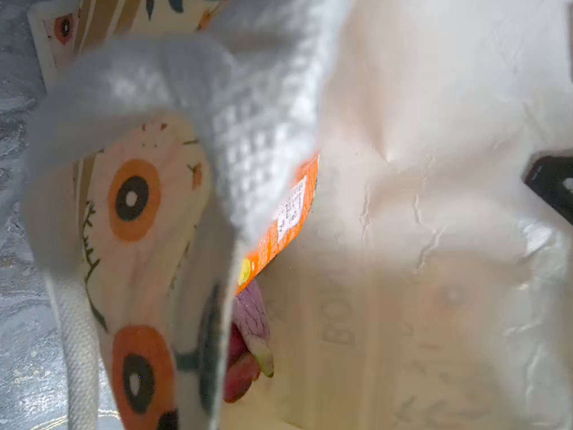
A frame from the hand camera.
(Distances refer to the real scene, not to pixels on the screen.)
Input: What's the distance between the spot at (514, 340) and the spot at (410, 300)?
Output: 5.6 centimeters
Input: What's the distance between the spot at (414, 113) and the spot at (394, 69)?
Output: 2.8 centimeters
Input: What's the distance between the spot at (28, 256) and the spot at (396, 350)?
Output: 28.4 centimeters
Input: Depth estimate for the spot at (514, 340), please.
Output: 25.2 centimeters
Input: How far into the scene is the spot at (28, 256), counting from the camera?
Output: 26.7 centimeters
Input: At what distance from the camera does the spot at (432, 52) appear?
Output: 22.5 centimeters
